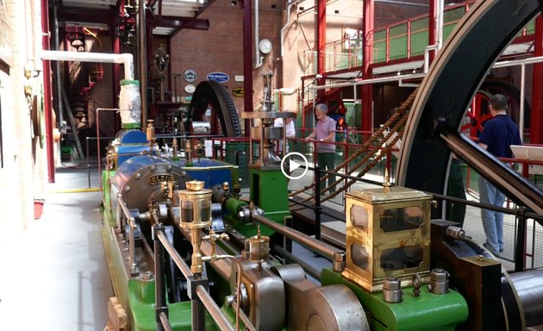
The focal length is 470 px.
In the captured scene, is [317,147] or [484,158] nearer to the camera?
[484,158]

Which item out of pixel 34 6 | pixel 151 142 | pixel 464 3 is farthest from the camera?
pixel 464 3

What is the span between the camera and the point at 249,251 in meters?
1.58

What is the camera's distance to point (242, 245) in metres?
3.02

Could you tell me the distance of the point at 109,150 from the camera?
5.76 metres

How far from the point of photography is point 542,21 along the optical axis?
7793mm

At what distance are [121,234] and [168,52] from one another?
14.1 metres

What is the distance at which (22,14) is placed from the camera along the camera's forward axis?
5.24 m

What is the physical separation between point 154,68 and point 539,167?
40.5 feet

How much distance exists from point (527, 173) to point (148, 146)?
4004 mm

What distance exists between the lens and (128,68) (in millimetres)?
8133

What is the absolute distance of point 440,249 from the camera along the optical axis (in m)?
1.28

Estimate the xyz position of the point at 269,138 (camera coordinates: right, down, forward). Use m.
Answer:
(-0.02, -0.22, 3.75)

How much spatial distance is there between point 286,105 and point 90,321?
14.6 m

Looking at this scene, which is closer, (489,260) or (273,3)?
(489,260)

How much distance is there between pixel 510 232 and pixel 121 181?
3864mm

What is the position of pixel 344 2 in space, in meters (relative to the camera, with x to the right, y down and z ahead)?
(2.76, -6.20, 17.75)

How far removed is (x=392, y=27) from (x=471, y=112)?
463cm

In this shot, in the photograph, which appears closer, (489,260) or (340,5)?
(489,260)

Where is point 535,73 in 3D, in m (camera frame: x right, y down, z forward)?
(4.59, -1.60, 8.13)

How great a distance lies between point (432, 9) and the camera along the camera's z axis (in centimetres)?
1035

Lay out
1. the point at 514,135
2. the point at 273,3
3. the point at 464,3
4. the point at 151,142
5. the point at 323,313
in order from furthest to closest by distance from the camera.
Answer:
1. the point at 273,3
2. the point at 464,3
3. the point at 151,142
4. the point at 514,135
5. the point at 323,313

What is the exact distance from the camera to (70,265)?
162 inches
